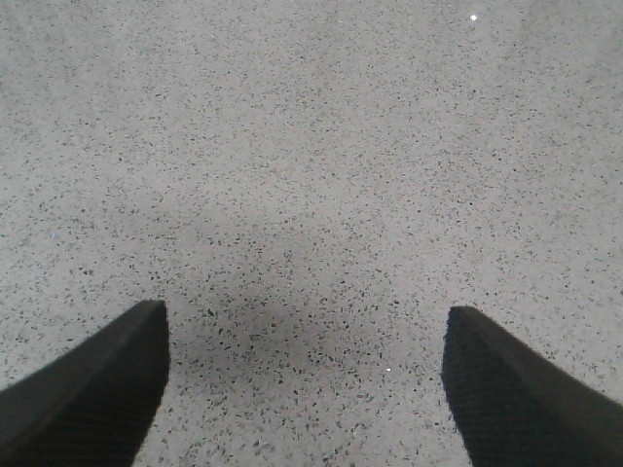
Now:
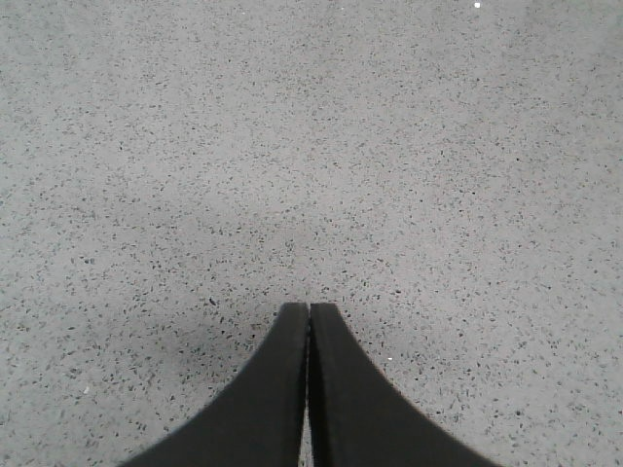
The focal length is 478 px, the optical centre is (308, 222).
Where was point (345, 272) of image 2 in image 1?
[343, 283]
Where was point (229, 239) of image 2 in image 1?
[227, 250]
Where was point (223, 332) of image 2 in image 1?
[221, 343]
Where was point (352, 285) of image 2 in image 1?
[351, 296]
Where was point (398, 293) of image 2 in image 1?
[396, 303]
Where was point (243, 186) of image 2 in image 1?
[242, 197]
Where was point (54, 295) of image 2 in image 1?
[52, 306]
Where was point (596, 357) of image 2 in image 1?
[593, 368]
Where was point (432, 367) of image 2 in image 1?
[431, 378]
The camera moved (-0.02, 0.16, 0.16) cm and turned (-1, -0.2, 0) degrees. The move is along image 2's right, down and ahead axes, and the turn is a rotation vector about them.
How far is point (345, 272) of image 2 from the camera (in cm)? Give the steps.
Same point in image 1: (343, 283)
Lens distortion: small
Without the rotation = (343, 283) rotated by (1, 0.2, 0) degrees = (345, 275)
Disparity in y = 275 - 272 = 3 px, too small to triangulate
Estimated depth ≈ 31.2 cm
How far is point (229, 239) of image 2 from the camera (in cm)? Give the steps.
Same point in image 1: (227, 250)
Lens distortion: small
Without the rotation = (227, 250) rotated by (1, 0.2, 0) degrees = (229, 242)
Disparity in y = 242 - 239 = 3 px, too small to triangulate
Estimated depth ≈ 32.0 cm
